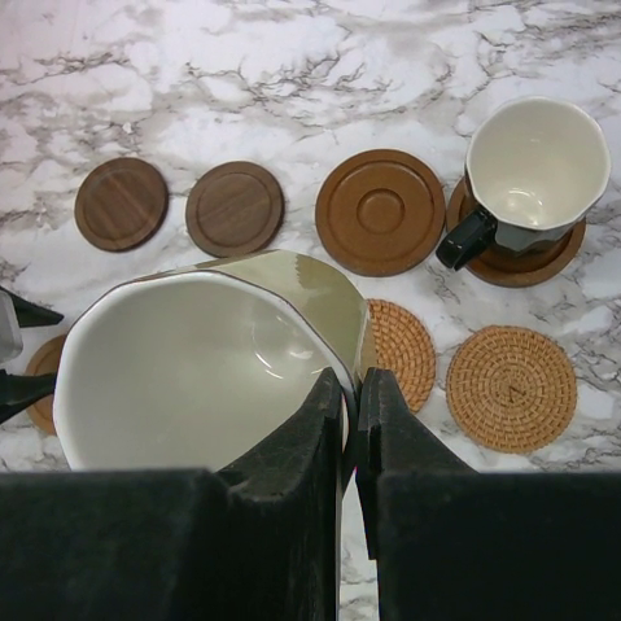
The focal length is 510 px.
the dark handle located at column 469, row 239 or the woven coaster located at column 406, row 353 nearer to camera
The dark handle
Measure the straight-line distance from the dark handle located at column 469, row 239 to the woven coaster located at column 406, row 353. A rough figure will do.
13 cm
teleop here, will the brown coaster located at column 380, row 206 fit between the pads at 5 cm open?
No
